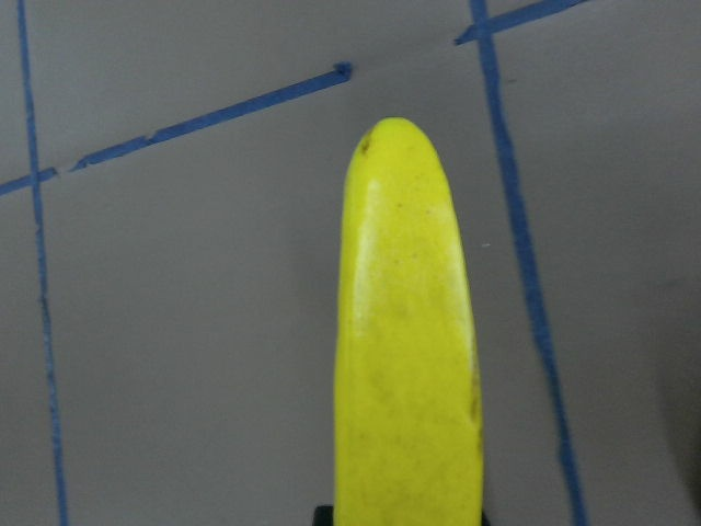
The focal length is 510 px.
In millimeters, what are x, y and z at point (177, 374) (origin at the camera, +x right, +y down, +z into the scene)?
(-132, 86, 384)

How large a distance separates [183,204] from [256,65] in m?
0.118

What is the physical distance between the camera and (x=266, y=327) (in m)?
0.358

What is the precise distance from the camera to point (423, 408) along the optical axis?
117 mm

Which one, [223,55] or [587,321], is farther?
[223,55]

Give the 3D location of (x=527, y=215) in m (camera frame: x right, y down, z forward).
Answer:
(0.103, -0.027, 0.297)

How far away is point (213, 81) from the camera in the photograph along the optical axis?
38.6cm

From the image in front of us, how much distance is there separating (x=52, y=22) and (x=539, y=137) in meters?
0.436

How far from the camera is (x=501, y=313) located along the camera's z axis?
0.300m

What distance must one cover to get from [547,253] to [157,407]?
0.994 feet

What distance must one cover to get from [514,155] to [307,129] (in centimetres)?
14.1

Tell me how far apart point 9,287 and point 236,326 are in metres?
0.244

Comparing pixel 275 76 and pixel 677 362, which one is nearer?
pixel 677 362

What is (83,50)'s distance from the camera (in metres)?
0.438

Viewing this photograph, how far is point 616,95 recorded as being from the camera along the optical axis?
283 millimetres

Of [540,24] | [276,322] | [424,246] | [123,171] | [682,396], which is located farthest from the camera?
[123,171]

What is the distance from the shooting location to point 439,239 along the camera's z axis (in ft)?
0.430

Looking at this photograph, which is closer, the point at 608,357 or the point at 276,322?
the point at 608,357

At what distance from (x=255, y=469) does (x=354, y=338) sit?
10.76 inches

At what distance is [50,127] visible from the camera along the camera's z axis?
448 mm

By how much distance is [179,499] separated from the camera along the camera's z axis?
37.8 cm

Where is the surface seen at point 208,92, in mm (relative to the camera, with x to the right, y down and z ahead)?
(-109, -129, 387)

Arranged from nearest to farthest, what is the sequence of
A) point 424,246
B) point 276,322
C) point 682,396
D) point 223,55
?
1. point 424,246
2. point 682,396
3. point 276,322
4. point 223,55
